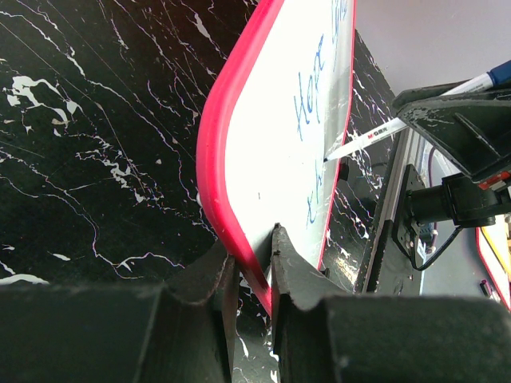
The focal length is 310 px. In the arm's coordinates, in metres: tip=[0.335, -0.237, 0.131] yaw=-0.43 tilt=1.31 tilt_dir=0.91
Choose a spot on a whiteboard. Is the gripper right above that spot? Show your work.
Whiteboard: pixel (275, 113)
Where the gripper would land: (150, 261)
Error right in the image ≈ -0.018 m (measured parallel to the ground, though from here the point appears right of the landing spot)
Error up in the image ≈ 0.040 m
Image right, in the arm's axes = (cos(yaw), sin(yaw)) = (cos(-0.43), sin(-0.43)) = (0.909, -0.417)
Image up, in the arm's axes = (-sin(yaw), cos(yaw)) = (0.417, 0.909)
Move = error right * image right + error up * image up = -0.018 * (0.909, -0.417) + 0.040 * (0.417, 0.909) = (0.000, 0.044) m
New position = tip + move = (0.335, -0.237) + (0.000, 0.044) = (0.335, -0.193) m
Distance to move = sqrt(0.000^2 + 0.044^2) = 0.044 m
Lined up (within 0.02 m)? 0.044 >= 0.02, so no
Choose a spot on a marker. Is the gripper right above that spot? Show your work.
Marker: pixel (474, 84)
Where the gripper would land: (150, 261)
Error right in the image ≈ 0.123 m
Error up in the image ≈ 0.107 m
Image right, in the arm's axes = (cos(yaw), sin(yaw)) = (cos(-0.43), sin(-0.43)) = (0.909, -0.417)
Image up, in the arm's axes = (-sin(yaw), cos(yaw)) = (0.417, 0.909)
Move = error right * image right + error up * image up = 0.123 * (0.909, -0.417) + 0.107 * (0.417, 0.909) = (0.156, 0.046) m
New position = tip + move = (0.335, -0.237) + (0.156, 0.046) = (0.491, -0.191) m
Distance to move = sqrt(0.156^2 + 0.046^2) = 0.163 m
Lined up (within 0.02 m)? 0.163 >= 0.02, so no
